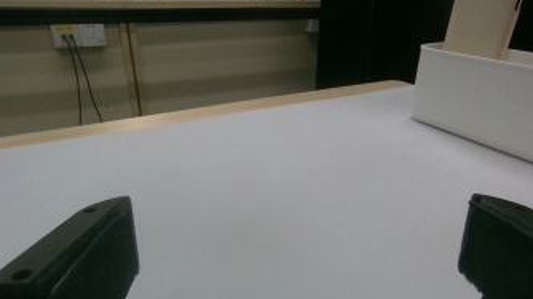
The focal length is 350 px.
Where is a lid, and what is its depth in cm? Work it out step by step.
Pixel: (485, 21)
Edge pixels: (450, 17), (513, 28)
Span in the image = √((513 - 450)² + (28 - 17)²) = 64 px
Real span ≈ 7.5 cm
Distance from the camera = focal length × real span / span in the image = 350 × 7.5 / 64 = 41.0 cm
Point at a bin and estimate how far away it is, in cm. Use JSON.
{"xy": [517, 107], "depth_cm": 36.1}
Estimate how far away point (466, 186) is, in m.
0.329
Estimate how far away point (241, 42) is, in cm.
161.3
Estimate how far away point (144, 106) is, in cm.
150.7
